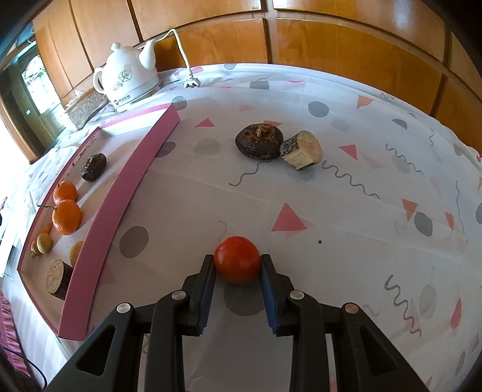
Turn the image a quarter turn counterclockwise. Which of the cut stub or the red tomato at (237, 262) would then be further right? the red tomato
If the robot was trying to centre the pink-walled box at (120, 187), did its aim overshoot to the left? no
In a top-to-bottom list of what's in the photo, would the cut stub be placed ahead of the red tomato at (237, 262)? yes
